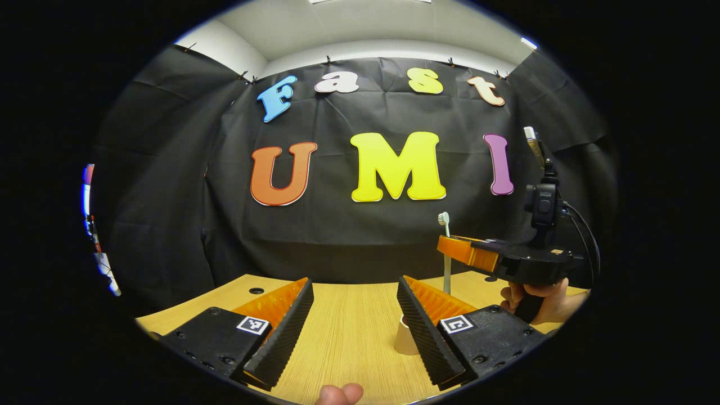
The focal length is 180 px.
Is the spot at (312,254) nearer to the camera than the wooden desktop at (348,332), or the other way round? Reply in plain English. Looking at the wooden desktop at (348,332) and the spot at (312,254), what sits nearer the lens is the wooden desktop at (348,332).
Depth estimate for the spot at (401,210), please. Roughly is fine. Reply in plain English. The camera sees the spot at (401,210) at a depth of 57 cm.
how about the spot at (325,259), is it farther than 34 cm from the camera Yep
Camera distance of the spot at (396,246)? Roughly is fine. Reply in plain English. The spot at (396,246) lies at roughly 55 cm from the camera.
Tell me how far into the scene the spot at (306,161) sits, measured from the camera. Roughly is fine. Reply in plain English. The range from the camera to the spot at (306,161) is 63 cm.
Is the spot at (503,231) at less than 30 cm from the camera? Nope
